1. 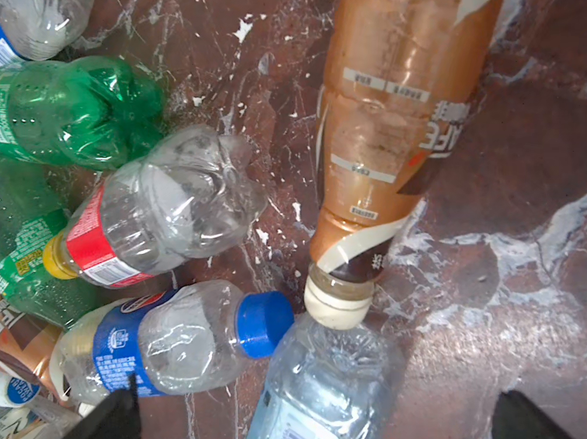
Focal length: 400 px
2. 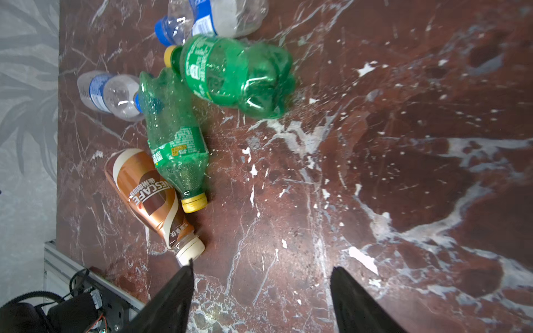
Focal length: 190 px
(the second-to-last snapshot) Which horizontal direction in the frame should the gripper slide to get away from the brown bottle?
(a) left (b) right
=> a
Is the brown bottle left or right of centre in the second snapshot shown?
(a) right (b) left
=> b
